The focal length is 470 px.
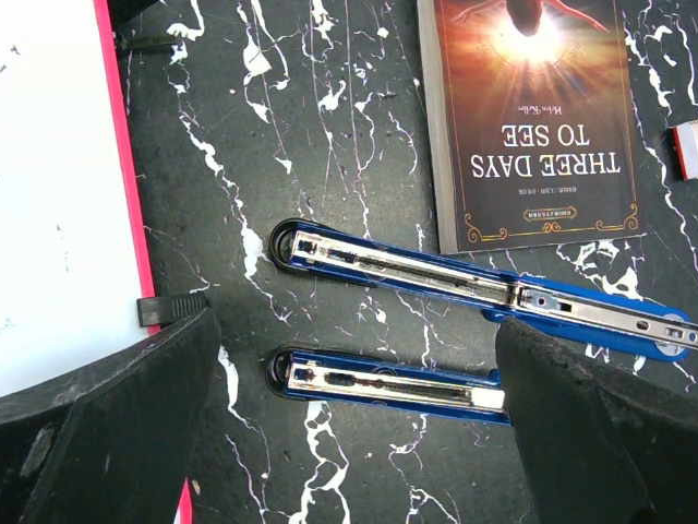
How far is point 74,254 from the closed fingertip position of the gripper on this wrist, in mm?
128

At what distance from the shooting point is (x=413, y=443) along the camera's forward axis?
0.282 metres

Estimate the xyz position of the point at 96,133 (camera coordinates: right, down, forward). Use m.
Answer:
(-0.111, -0.056, 0.209)

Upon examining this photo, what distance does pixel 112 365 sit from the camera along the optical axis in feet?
0.326

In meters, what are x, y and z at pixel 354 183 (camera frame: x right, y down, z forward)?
(0.004, -0.046, 0.282)

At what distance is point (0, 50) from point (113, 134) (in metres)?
0.048

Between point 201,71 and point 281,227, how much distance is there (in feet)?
0.329

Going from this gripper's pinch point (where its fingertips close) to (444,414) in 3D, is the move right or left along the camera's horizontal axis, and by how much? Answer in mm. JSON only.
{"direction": "right", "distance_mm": 52}

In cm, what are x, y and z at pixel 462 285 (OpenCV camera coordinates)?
(6.5, 1.3, 26.6)

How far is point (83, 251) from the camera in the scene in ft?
0.659

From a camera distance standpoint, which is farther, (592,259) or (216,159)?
(592,259)

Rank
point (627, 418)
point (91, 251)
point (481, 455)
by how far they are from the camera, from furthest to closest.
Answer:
point (481, 455)
point (91, 251)
point (627, 418)

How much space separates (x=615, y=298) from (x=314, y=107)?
220 mm

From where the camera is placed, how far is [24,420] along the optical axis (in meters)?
0.067

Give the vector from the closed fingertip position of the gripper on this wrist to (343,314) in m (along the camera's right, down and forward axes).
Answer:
(-0.005, 0.012, 0.128)

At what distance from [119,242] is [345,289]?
12.3cm

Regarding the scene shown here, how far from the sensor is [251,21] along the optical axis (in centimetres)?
27.4

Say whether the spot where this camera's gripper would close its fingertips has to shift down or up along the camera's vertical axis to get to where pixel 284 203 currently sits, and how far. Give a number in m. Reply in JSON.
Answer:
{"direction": "up", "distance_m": 0.053}

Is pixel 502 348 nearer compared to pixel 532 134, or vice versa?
pixel 502 348

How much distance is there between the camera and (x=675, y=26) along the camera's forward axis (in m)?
0.328

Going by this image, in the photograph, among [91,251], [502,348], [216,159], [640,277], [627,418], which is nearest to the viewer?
[627,418]

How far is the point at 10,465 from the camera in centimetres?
6.3

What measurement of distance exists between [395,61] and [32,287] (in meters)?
0.227

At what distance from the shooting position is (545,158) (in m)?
0.293

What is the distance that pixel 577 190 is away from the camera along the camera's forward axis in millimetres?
298

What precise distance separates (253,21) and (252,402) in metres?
0.219

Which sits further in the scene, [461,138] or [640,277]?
[640,277]
